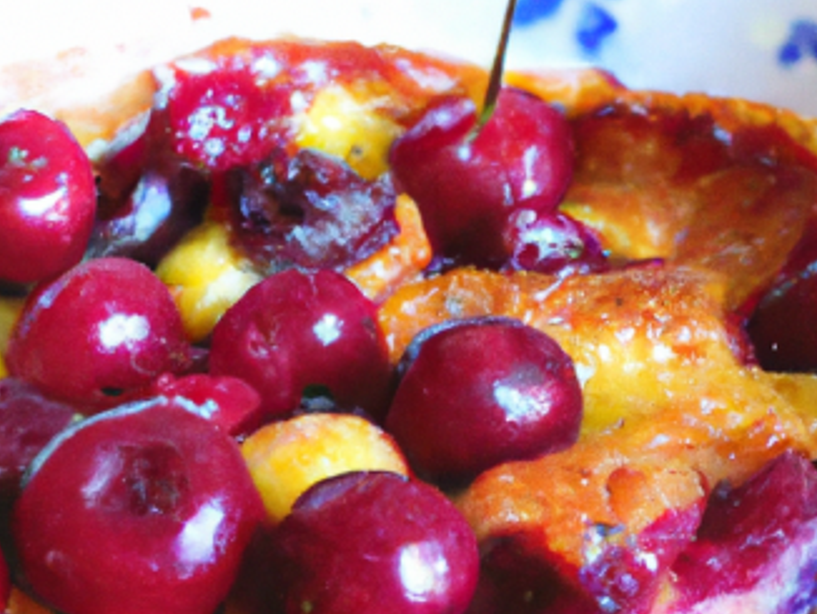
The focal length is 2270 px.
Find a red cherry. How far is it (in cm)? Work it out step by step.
Position in the image: (139, 520)
Endpoints: (23, 575), (244, 464)
Size in the image = sqrt((244 - 23)^2 + (575 - 464)^2) = 247 px
Actual size: about 2.6 cm
Depth = focal length * actual size / size in the image = 2270 * 2.6 / 247 = 23.9 cm
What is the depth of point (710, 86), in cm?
31.8
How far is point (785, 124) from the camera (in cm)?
30.9
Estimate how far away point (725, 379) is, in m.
0.274
